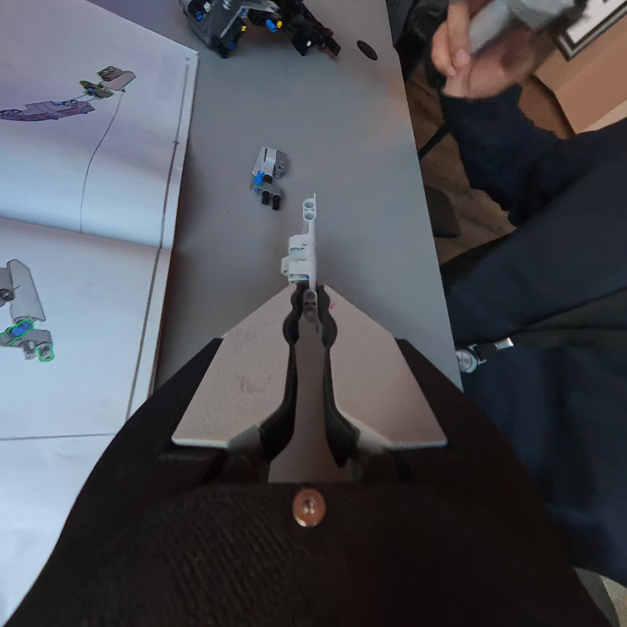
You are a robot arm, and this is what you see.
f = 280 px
Q: Am I right that the half-built truck at [253, 13] is closer to the camera than the open booklet at [69, 232], or not?
A: No.
Q: Could you check which is nearer to the camera, the spot at [595, 335] or the grey table at [342, 131]?
A: spot at [595, 335]
Q: Depth estimate for the spot at [605, 21], please. [cm] A rough figure will do. Just the number.
A: 63
Q: Range to the spot at [529, 307]? [cm] A rough figure will do. Just the number.
A: 26
Q: Depth check: is the spot at [71, 100] in front of the spot at [203, 63] from the camera's point of view?
A: Yes.
Q: Quick sanity check: the spot at [534, 344] more than 40 centimeters out from the camera?
A: No.
Q: How far into the scene is the spot at [380, 373], counting from the camera? [cm] A rough figure will do. Just the number.
A: 8
